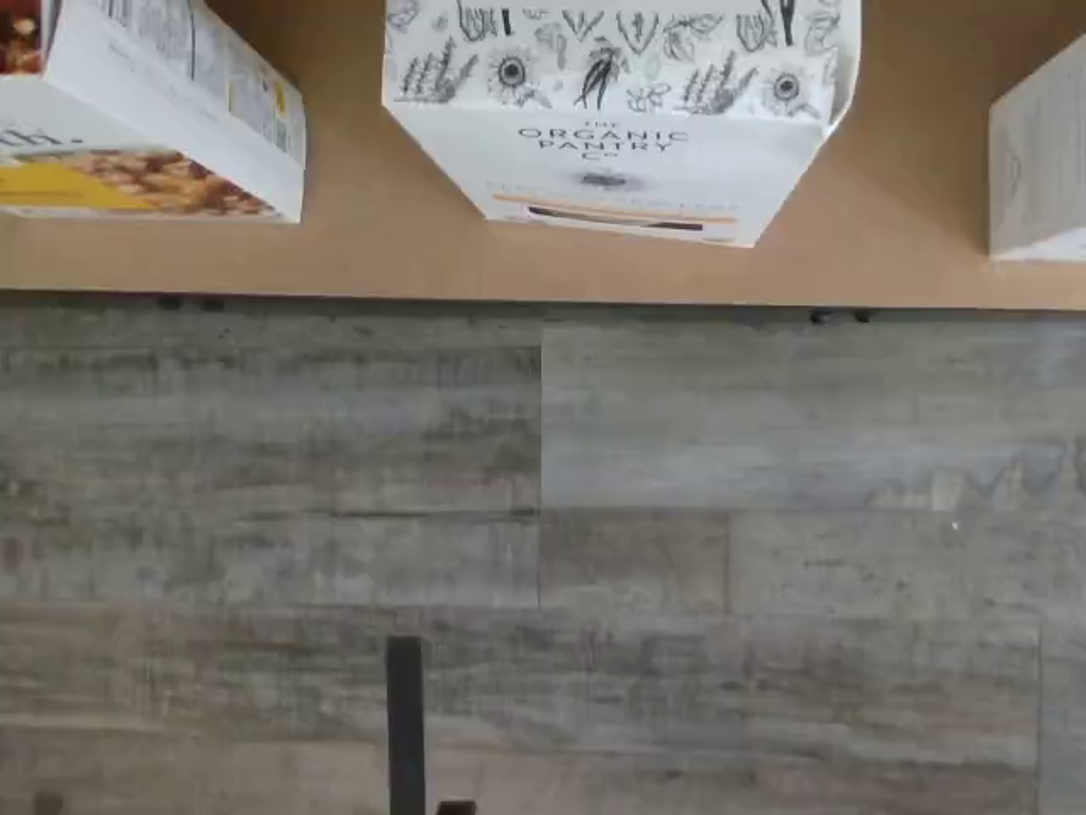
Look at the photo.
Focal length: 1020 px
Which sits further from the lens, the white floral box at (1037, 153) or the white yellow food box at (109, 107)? The white floral box
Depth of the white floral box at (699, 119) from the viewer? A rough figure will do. 0.27 m
